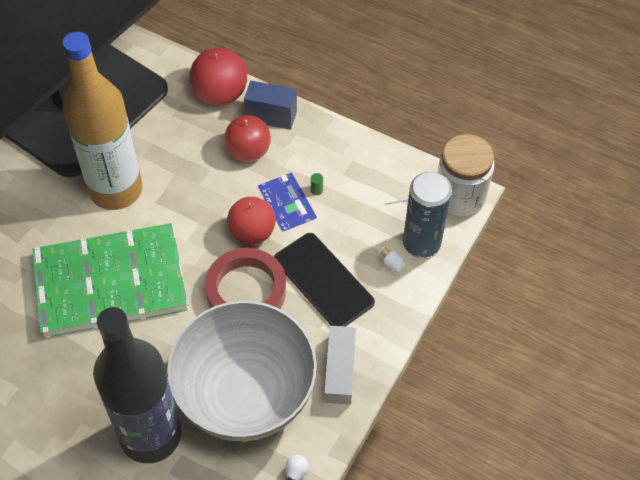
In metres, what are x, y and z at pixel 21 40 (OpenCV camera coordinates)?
(-0.385, -0.257, 1.390)

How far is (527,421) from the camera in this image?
2114 millimetres

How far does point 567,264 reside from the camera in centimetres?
230.4

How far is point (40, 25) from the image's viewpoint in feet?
4.611

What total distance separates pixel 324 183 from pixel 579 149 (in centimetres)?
111.8

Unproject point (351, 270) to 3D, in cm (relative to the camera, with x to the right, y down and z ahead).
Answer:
(4.2, 4.1, 144.8)

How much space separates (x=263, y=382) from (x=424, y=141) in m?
1.230

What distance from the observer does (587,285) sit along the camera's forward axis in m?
2.277

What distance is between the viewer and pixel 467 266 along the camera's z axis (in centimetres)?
229.9

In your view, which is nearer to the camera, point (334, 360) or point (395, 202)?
point (334, 360)

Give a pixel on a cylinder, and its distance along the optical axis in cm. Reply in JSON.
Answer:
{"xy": [316, 184], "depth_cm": 148.8}

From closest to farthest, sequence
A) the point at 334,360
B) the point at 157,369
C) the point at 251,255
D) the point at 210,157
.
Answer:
1. the point at 157,369
2. the point at 334,360
3. the point at 251,255
4. the point at 210,157

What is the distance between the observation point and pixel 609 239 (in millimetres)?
2338

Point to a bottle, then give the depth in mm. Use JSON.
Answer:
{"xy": [135, 391], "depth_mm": 1139}

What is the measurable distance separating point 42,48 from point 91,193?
204mm

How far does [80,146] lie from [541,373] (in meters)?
1.157

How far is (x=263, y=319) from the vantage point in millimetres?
1351

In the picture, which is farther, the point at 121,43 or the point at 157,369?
the point at 121,43

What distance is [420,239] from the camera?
4.645 feet
